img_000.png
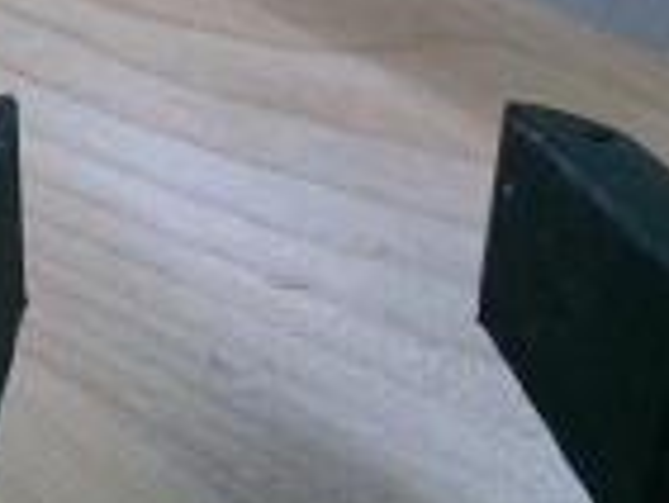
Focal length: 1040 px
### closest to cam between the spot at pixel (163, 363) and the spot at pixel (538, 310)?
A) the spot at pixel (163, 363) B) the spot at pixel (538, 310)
B)

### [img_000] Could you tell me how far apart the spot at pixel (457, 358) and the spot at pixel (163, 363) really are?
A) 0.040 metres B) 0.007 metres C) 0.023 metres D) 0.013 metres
A)

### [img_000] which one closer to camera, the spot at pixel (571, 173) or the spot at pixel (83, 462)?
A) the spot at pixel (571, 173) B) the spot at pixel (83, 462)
A)

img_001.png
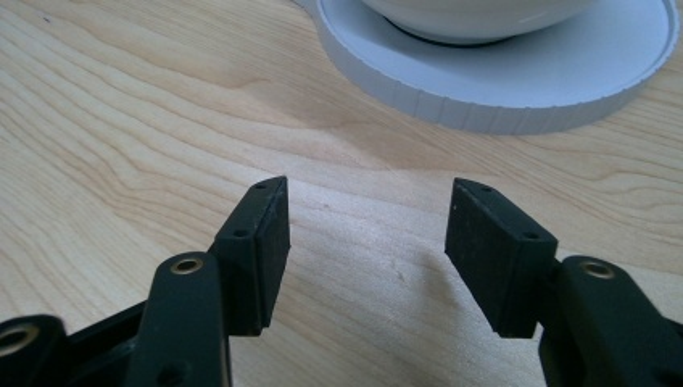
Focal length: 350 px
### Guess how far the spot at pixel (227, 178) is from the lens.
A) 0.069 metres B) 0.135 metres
B)

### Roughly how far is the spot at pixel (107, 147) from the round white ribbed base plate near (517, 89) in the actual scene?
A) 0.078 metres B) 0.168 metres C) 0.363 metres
B)

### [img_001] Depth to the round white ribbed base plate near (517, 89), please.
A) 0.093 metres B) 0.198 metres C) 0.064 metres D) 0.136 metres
D)

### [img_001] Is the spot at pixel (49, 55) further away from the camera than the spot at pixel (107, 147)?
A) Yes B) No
A)

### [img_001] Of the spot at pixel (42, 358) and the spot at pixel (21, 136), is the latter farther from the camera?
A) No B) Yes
B)

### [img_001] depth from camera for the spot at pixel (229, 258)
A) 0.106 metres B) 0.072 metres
B)

